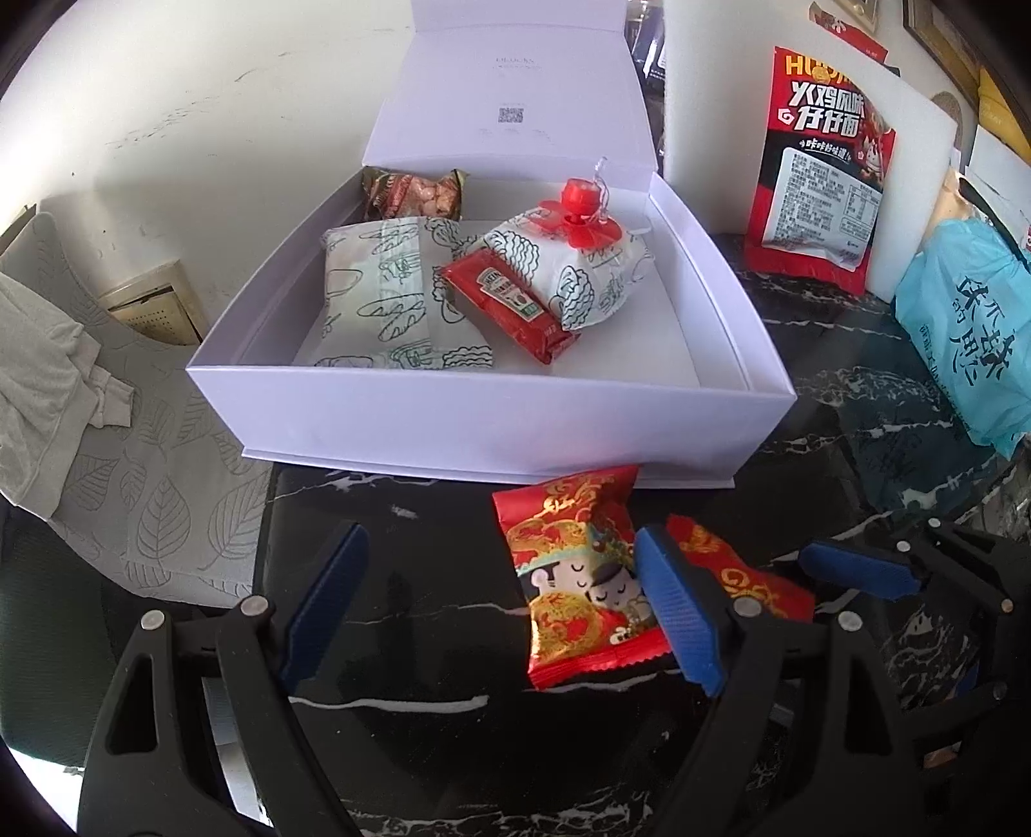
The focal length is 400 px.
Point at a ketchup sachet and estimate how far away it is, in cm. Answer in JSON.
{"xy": [510, 310], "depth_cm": 17.8}
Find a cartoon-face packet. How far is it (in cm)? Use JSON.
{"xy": [574, 580], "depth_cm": 10.5}
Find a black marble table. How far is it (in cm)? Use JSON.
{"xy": [419, 741], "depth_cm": 9.4}
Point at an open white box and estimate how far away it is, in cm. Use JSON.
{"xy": [484, 438], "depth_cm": 13.2}
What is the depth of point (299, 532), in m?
0.140
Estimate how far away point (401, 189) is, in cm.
21.5
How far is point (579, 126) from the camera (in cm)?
24.0
